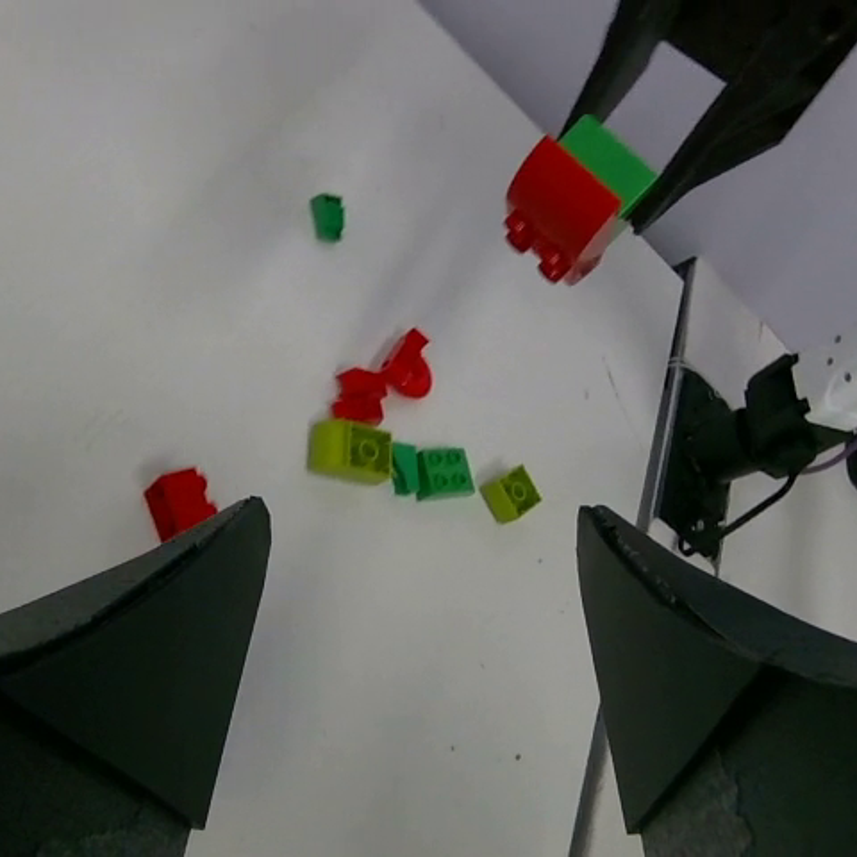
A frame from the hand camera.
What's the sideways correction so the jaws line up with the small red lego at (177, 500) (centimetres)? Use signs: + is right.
-13

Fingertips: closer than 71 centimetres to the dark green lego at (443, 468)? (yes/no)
yes

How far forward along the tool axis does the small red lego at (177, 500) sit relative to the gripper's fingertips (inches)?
4

